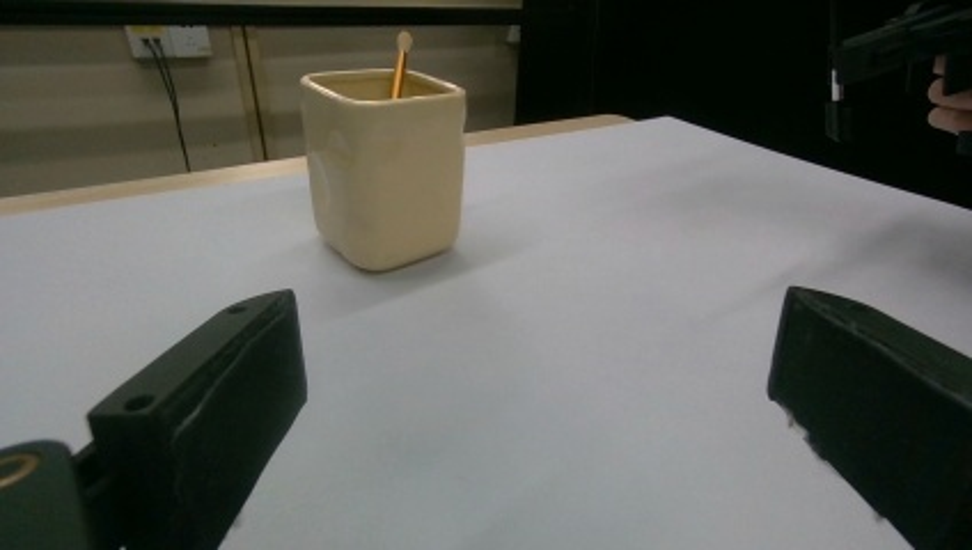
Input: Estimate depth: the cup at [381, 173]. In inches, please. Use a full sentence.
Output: The cup at [381, 173] has a depth from the camera of 11 inches.
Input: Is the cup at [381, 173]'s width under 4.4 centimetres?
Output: No.
